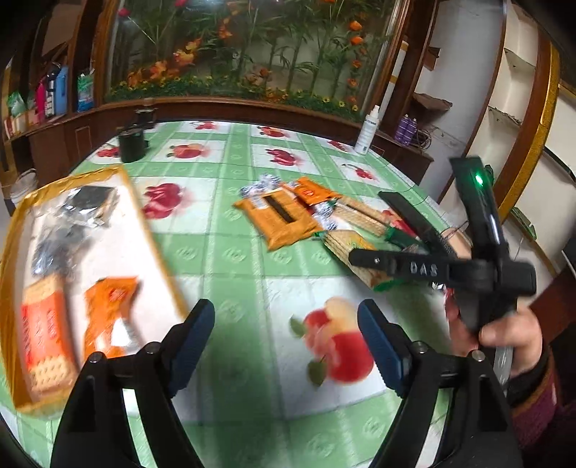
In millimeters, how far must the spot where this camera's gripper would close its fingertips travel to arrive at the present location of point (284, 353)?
69

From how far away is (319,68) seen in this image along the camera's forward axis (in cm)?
107.9

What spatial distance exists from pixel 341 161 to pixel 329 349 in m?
0.484

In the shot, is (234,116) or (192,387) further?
(234,116)

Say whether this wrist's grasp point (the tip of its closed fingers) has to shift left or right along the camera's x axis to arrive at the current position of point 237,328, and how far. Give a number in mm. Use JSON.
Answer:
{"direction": "left", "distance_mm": 41}

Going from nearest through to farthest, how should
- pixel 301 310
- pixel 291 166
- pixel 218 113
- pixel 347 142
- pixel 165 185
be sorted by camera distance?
pixel 301 310 → pixel 165 185 → pixel 291 166 → pixel 218 113 → pixel 347 142

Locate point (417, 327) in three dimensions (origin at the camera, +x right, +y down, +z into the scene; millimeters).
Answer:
(153, 101, 213)

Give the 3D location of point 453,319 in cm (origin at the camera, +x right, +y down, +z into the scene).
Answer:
(14.4, 6.7, 14.1)

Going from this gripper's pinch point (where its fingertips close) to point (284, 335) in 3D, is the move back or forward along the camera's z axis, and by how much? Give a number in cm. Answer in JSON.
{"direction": "forward", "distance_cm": 5.0}

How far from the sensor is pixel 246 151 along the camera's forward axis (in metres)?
0.450

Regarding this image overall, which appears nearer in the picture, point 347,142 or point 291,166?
point 291,166

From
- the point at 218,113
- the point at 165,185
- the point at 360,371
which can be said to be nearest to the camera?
the point at 360,371

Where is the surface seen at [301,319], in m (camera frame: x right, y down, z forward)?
(0.014, 0.072, 0.196)

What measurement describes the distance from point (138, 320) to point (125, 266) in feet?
0.217

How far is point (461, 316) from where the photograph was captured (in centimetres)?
13.4

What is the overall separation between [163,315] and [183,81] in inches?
53.59

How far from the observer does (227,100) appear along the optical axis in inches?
40.89

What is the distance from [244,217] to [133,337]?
199 millimetres

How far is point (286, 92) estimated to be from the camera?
3.758ft

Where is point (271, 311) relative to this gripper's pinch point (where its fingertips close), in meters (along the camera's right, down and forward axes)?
(-0.013, 0.029, 0.065)

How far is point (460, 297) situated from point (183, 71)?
58.00 inches

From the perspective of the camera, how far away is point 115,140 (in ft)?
1.272

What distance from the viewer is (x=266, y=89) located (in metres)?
1.107

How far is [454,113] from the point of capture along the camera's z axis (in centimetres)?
111.1

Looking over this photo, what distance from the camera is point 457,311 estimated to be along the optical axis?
139 millimetres

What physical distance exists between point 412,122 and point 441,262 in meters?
1.579

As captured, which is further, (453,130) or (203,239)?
(453,130)
